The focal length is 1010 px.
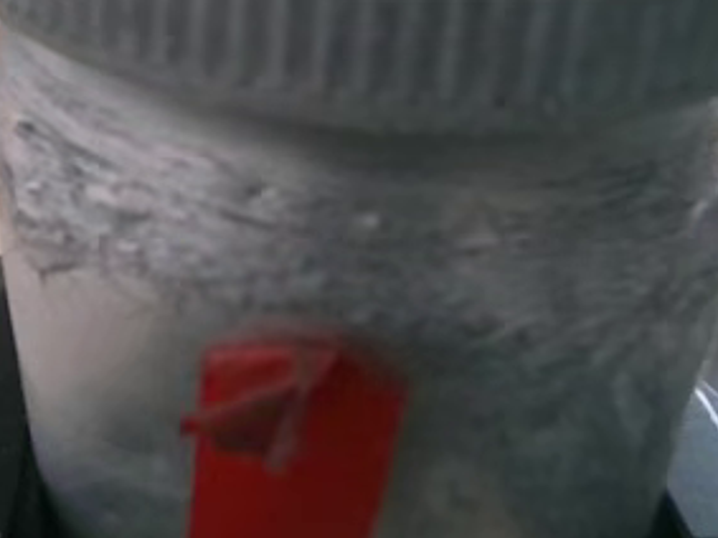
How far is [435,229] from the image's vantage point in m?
0.056

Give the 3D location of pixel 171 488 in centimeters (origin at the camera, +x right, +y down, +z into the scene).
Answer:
(-1.1, 1.3, 5.8)

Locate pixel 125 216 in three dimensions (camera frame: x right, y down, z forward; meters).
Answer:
(-0.013, -0.003, 0.054)

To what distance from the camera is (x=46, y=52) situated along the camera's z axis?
5.4 cm

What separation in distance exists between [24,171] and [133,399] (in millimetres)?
15

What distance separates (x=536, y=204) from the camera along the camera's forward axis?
57mm

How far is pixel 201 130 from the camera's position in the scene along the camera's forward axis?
0.053 metres

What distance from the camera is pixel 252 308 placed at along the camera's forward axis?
0.180 ft

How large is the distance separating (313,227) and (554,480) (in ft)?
0.069

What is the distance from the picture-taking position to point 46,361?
0.058 m

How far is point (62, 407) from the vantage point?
0.059 m

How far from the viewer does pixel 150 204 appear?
0.176ft

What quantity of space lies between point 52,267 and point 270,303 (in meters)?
0.013

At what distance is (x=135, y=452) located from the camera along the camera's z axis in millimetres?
58

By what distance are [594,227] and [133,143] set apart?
1.02 inches

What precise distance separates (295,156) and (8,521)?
1.08 inches

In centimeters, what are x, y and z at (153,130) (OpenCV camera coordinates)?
(-1.1, -0.7, 5.3)
